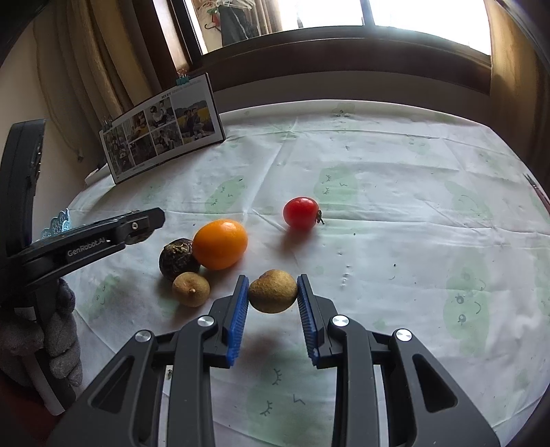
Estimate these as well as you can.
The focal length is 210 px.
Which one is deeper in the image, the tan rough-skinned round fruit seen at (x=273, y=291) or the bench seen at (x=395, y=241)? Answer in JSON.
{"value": "bench"}
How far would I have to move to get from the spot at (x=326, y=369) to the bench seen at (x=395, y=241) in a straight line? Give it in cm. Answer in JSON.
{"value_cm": 10.7}
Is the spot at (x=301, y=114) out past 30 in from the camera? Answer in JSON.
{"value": false}
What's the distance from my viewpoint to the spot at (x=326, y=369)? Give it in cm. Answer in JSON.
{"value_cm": 9.9}
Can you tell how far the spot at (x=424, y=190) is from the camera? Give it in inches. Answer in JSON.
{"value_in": 6.9}
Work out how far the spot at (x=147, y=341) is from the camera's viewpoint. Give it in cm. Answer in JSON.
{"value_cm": 5.9}
